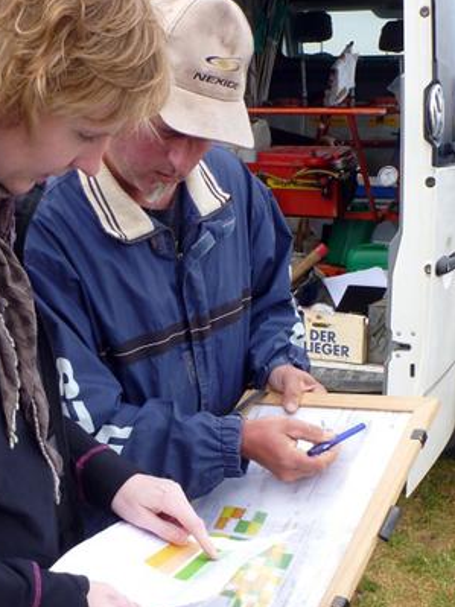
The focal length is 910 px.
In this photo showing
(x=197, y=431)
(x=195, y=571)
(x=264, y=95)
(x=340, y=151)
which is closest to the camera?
(x=195, y=571)

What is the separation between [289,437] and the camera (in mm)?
1713

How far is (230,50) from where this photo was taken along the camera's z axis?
1.70m

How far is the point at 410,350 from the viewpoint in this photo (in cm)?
290

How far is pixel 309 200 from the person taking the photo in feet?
16.4

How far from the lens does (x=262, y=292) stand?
2052 mm

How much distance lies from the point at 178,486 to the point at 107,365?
0.31 metres

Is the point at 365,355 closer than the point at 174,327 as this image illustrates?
No

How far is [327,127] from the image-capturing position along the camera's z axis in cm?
589

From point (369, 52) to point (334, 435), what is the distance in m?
5.24

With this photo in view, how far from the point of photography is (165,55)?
1.10 meters

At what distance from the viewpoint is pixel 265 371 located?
6.39ft

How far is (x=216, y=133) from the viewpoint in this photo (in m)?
1.61

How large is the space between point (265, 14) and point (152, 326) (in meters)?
5.17

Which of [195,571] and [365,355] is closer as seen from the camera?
[195,571]

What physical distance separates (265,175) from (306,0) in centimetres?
217

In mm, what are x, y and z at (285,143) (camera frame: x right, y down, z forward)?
(359, -1006, 5982)

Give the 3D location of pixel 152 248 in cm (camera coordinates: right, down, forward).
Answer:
(-14, -10, 167)

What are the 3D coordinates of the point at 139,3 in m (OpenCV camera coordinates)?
(-0.10, -0.33, 1.04)

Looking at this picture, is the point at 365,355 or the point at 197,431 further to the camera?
the point at 365,355

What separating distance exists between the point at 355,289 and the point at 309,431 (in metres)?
2.68

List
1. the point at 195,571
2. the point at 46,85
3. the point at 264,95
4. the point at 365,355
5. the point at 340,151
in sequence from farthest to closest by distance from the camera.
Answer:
the point at 264,95
the point at 340,151
the point at 365,355
the point at 195,571
the point at 46,85

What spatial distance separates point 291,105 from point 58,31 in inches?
212
